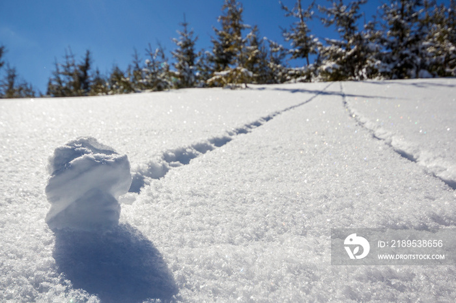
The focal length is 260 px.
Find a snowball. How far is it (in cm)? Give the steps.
Location: (86, 185)
Edges: (72, 228), (99, 143)
Apparent span = sqrt((99 - 72)^2 + (228 - 143)^2) = 89 px
Physical span: about 12.5 cm
Distance from the camera = focal length * physical span / apparent span = 260 * 12.5 / 89 = 36.5 cm
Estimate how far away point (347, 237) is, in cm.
37.7
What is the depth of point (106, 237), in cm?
34.9
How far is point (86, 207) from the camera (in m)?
0.359
